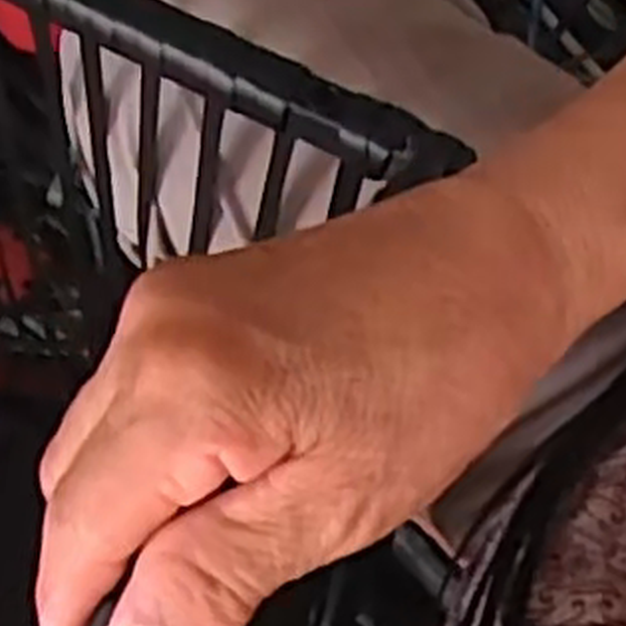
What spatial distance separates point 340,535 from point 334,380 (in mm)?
31

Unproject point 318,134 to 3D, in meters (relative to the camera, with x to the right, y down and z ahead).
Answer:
(0.002, -0.054, 0.343)

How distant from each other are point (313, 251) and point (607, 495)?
136mm

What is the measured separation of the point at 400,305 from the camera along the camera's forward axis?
0.784 ft

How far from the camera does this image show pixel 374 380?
23.2 cm

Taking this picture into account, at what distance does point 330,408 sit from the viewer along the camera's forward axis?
0.757 ft

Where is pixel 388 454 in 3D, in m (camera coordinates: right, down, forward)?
(0.015, 0.027, 0.235)

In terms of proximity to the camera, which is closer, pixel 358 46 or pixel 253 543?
pixel 253 543

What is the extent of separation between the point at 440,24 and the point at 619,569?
0.675ft

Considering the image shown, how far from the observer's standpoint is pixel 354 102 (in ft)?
1.111

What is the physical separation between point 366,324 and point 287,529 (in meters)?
0.043

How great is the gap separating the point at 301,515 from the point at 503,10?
78.9cm

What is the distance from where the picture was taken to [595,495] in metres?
0.341

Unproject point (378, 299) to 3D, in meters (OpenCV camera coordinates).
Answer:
(0.013, -0.003, 0.240)

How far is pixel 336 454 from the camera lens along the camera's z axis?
9.14 inches

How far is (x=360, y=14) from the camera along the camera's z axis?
15.82 inches

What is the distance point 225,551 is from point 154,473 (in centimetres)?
2.1

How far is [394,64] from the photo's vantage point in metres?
0.401

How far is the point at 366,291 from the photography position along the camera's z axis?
241 mm
